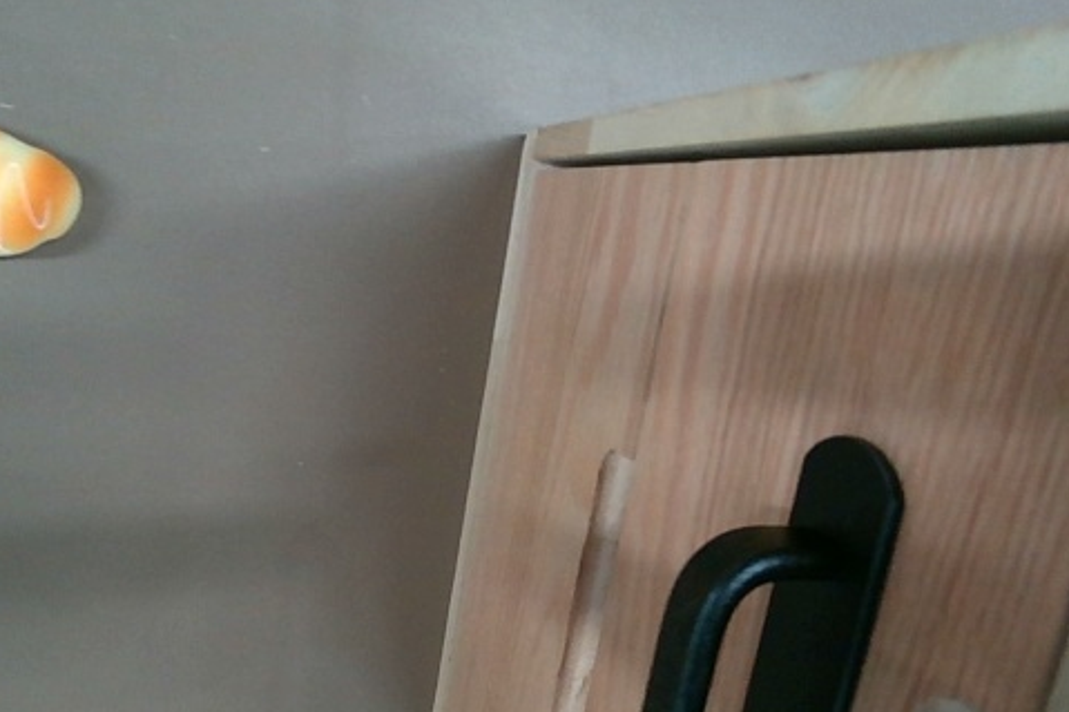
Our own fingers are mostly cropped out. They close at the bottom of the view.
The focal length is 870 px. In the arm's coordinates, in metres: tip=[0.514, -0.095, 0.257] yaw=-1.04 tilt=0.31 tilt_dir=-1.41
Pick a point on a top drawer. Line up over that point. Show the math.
Top drawer: pixel (871, 476)
Spot straight below the gripper: (327, 392)
Offset right in the picture ≈ 0.082 m
Offset up in the picture ≈ 0.039 m, ignoring height (the point only appears below the landing spot because of the viewpoint)
Picture right, in the arm's axes = (cos(yaw), sin(yaw)) = (cos(-1.04), sin(-1.04)) = (0.506, -0.862)
Picture up, in the arm's axes = (-sin(yaw), cos(yaw)) = (0.862, 0.506)
Move = offset right × picture right + offset up × picture up = 0.082 × (0.506, -0.862) + 0.039 × (0.862, 0.506) = (0.075, -0.051) m
New position = tip + move = (0.514, -0.095) + (0.075, -0.051) = (0.589, -0.146) m
Distance to move = √(0.075² + (-0.051)²) = 0.091 m
Lined up before moving (within 0.02 m)? 0.091 ≥ 0.02, so no
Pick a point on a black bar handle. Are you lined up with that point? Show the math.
Black bar handle: pixel (757, 701)
Spot straight below the gripper: (327, 392)
Offset right in the picture ≈ 0.070 m
Offset up in the picture ≈ -0.018 m
Picture right, in the arm's axes = (cos(yaw), sin(yaw)) = (cos(-1.04), sin(-1.04)) = (0.506, -0.862)
Picture up, in the arm's axes = (-sin(yaw), cos(yaw)) = (0.862, 0.506)
Move = offset right × picture right + offset up × picture up = 0.070 × (0.506, -0.862) + (-0.018) × (0.862, 0.506) = (0.020, -0.069) m
New position = tip + move = (0.514, -0.095) + (0.020, -0.069) = (0.534, -0.164) m
Distance to move = √(0.020² + (-0.069)²) = 0.072 m
Lined up (within 0.02 m)? 0.072 ≥ 0.02, so no
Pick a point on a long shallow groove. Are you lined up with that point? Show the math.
Long shallow groove: pixel (590, 621)
Spot straight below the gripper: (327, 392)
Offset right in the picture ≈ 0.069 m
Offset up in the picture ≈ -0.049 m
Picture right, in the arm's axes = (cos(yaw), sin(yaw)) = (cos(-1.04), sin(-1.04)) = (0.506, -0.862)
Picture up, in the arm's axes = (-sin(yaw), cos(yaw)) = (0.862, 0.506)
Move = offset right × picture right + offset up × picture up = 0.069 × (0.506, -0.862) + (-0.049) × (0.862, 0.506) = (-0.007, -0.084) m
New position = tip + move = (0.514, -0.095) + (-0.007, -0.084) = (0.507, -0.179) m
Distance to move = √((-0.007)² + (-0.084)²) = 0.084 m
Lined up (within 0.02 m)? 0.084 ≥ 0.02, so no
